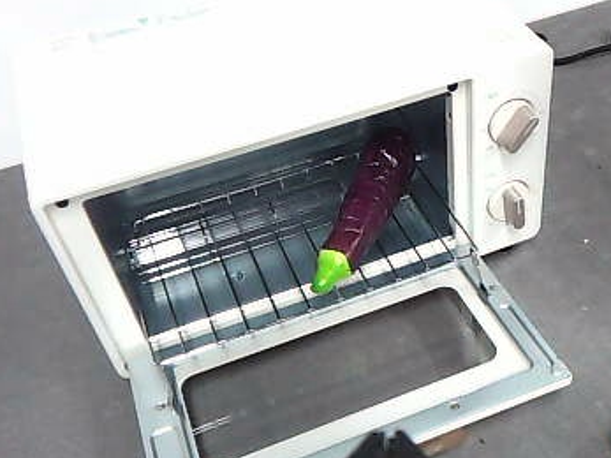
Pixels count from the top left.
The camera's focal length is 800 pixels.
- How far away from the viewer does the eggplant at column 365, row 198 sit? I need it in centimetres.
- 61.4 centimetres
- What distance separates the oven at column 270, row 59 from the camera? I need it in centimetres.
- 58.9 centimetres
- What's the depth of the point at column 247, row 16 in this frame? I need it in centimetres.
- 64.4 centimetres
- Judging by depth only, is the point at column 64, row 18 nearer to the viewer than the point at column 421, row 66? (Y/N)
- N
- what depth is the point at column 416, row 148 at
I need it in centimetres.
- 69.6 centimetres
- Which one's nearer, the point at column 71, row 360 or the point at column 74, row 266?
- The point at column 74, row 266
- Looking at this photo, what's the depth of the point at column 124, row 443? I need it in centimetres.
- 60.6 centimetres
